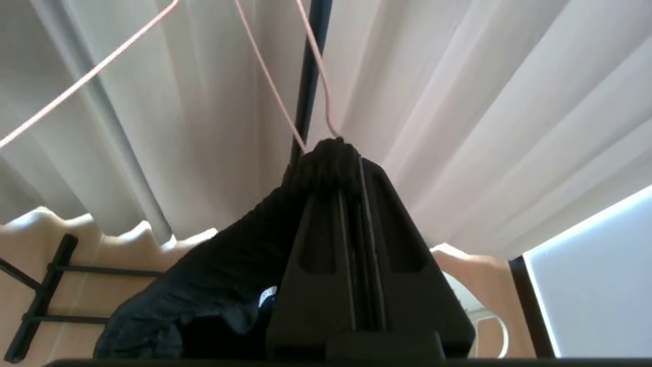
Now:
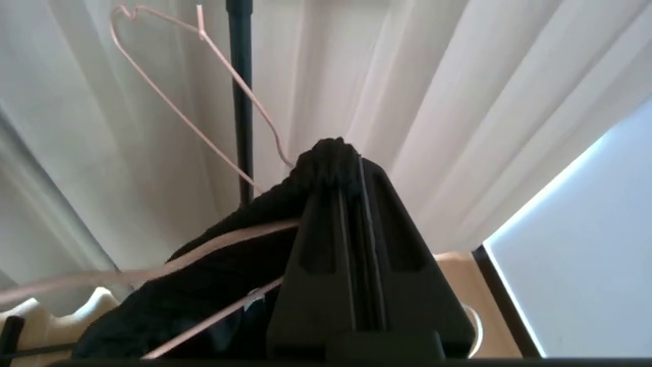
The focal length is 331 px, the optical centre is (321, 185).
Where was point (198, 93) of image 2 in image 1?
[265, 49]
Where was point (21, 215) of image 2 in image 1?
[88, 144]
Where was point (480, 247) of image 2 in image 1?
[519, 258]
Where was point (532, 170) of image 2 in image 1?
[598, 188]
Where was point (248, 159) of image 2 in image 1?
[307, 120]
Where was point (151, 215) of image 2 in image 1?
[200, 164]
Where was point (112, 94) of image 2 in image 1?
[184, 38]
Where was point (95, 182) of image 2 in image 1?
[155, 124]
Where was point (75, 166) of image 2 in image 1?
[140, 105]
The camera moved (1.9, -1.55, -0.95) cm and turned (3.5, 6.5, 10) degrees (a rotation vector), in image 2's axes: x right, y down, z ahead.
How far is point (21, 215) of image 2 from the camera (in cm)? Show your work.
In image 1: (88, 144)
Lens distortion: small
With the camera's turn undone = (88, 144) rotated by (-3.5, -6.5, -10) degrees = (25, 210)
Disparity in y = 210 - 215 = -5 px, too small to triangulate
Depth by eye ≈ 78.7 cm
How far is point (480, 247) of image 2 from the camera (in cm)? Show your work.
In image 1: (519, 258)
Lens distortion: small
With the camera's turn undone = (519, 258) rotated by (-3.5, -6.5, -10) degrees = (484, 243)
Disparity in x = 484 - 480 = 4 px, too small to triangulate
Depth by eye ≈ 148.1 cm
